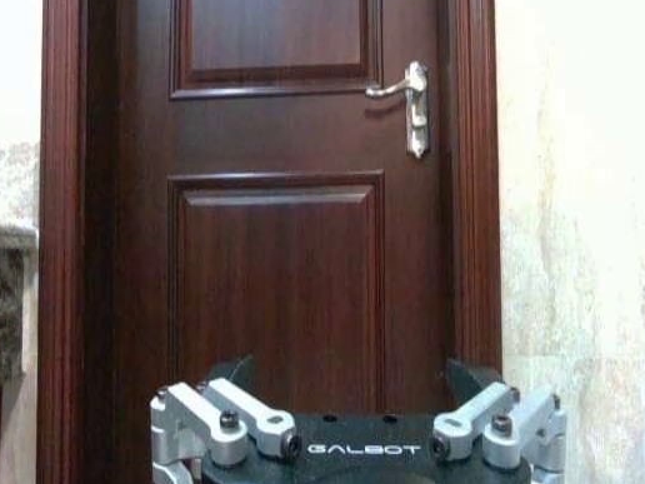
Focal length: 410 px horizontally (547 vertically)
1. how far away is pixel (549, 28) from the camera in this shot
70.2cm
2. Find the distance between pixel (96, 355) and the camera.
78.7cm
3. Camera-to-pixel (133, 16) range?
86.5cm
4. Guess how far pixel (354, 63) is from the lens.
82.6cm
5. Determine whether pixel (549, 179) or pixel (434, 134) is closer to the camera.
pixel (549, 179)
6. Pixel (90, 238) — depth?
77.4cm
